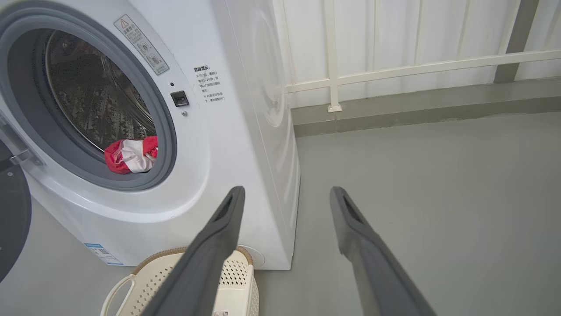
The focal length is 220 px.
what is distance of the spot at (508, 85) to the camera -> ~1.016 m
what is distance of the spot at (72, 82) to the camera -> ~0.545 m
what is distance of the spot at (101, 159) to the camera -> ~0.505 m
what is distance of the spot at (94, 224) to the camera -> ~0.534 m
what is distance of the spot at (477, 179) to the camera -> ~0.690 m
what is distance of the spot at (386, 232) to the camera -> ~0.609 m
